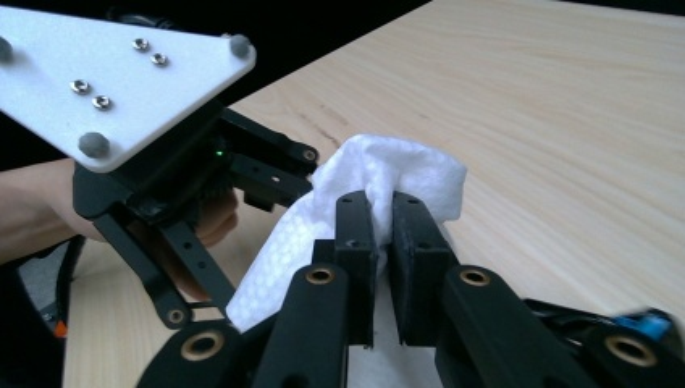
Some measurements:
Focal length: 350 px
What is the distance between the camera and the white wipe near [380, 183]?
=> It's 9.6 centimetres away.
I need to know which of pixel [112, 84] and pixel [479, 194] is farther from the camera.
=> That would be pixel [479, 194].
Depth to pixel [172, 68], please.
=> Estimated at 11.6 centimetres.
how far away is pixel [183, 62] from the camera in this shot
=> 11.7 centimetres, roughly.
